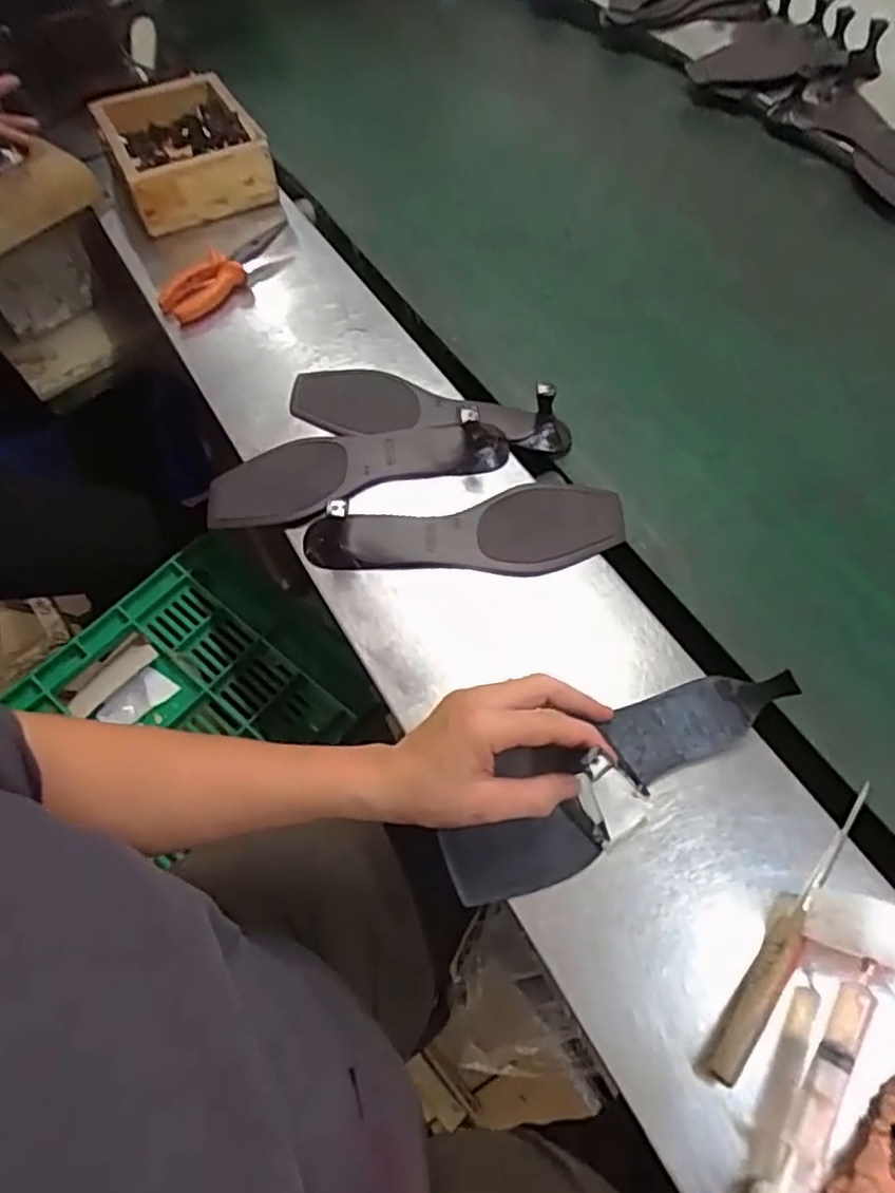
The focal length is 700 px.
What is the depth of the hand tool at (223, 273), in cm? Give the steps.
Edges: (160, 310), (288, 225)
True span across the line of sight ~ 15.6 cm
Apparent span = sqrt((288 - 160)**2 + (310 - 225)**2) = 154 px
Distance = focal length * true span / apparent span = 700 * 15.6 / 154 = 70.9 cm
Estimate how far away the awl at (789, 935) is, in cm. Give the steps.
Edges: (864, 784), (720, 1084)
True span across the line of sight ~ 18.8 cm
Apparent span = sqrt((864 - 720)**2 + (1084 - 784)**2) = 333 px
Distance = focal length * true span / apparent span = 700 * 18.8 / 333 = 39.5 cm
